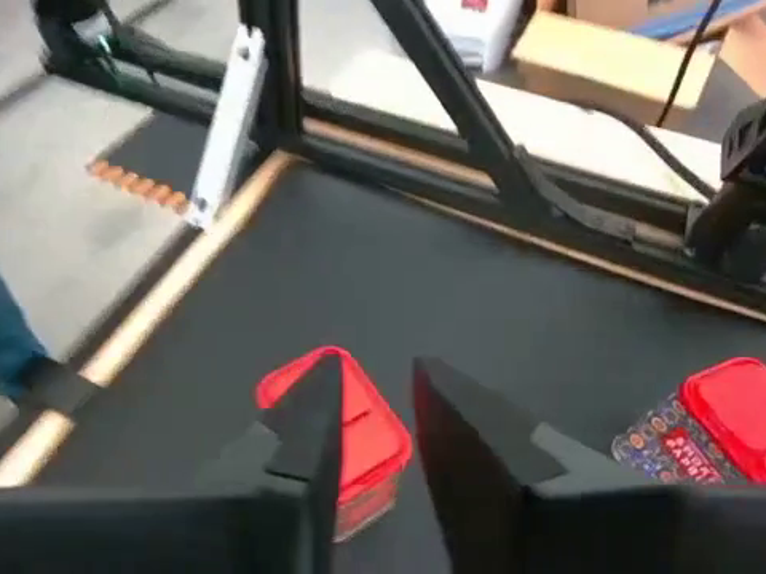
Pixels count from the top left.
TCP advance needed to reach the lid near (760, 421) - 9.6 cm.
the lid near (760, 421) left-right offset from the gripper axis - Right: 17.9 cm.
